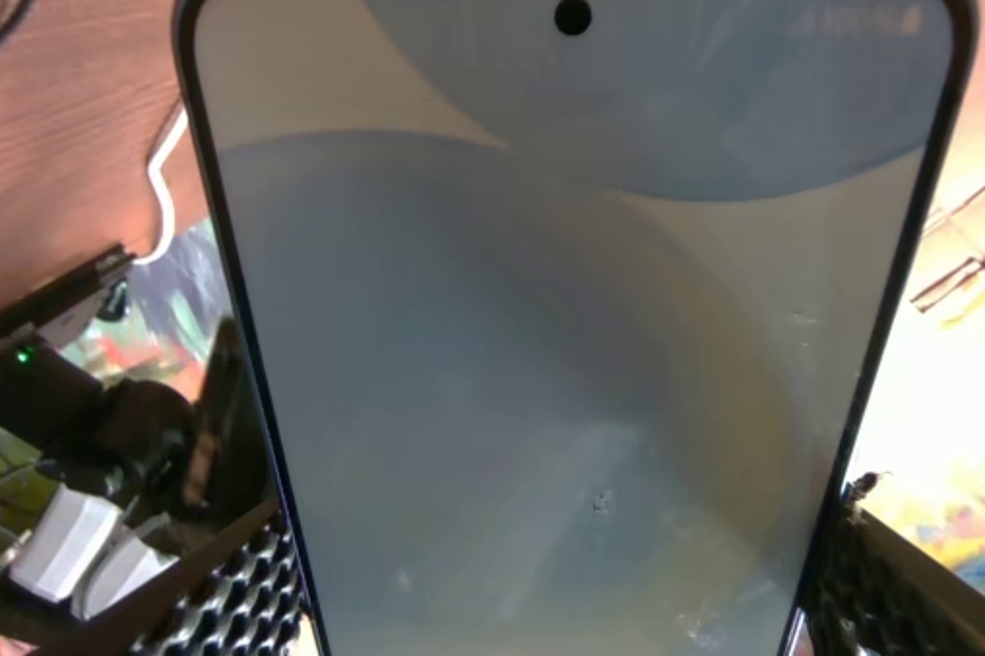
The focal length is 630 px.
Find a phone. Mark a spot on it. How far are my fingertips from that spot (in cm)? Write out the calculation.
Where the fingertips would meet: pixel (524, 530), depth ≈ 9.5 cm
Phone: pixel (571, 169), depth ≈ 6.7 cm
Ahead = object depth - fingertip depth = 6.7 - 9.5 = -2.8 cm
Right of the fingertips ≈ 0.5 cm
Down from the fingertips ≈ -4.8 cm
Total distance = √(ahead² + right² + down²) = √((-2.8)² + 0.5² + (-4.8)²) = 5.6 cm
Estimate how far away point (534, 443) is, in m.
0.082
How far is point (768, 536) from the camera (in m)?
0.088
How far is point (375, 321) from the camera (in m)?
0.075
